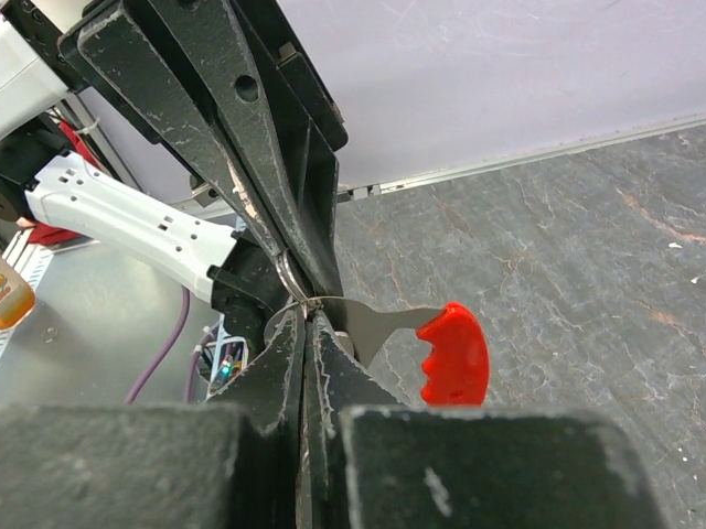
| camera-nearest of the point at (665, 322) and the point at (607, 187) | the point at (665, 322) |
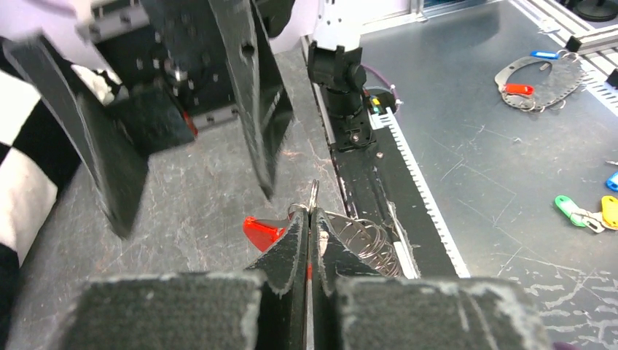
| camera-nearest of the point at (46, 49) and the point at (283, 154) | the point at (46, 49) |
